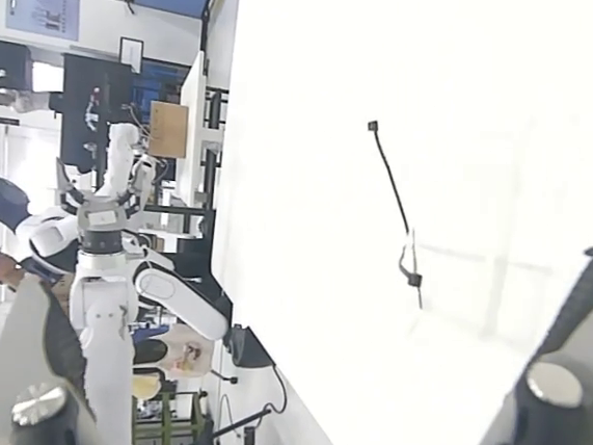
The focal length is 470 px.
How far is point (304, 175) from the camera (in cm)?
47.1
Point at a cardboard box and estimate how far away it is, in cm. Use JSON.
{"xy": [165, 119], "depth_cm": 198.4}
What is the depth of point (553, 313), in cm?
16.8
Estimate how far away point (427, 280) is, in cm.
25.1
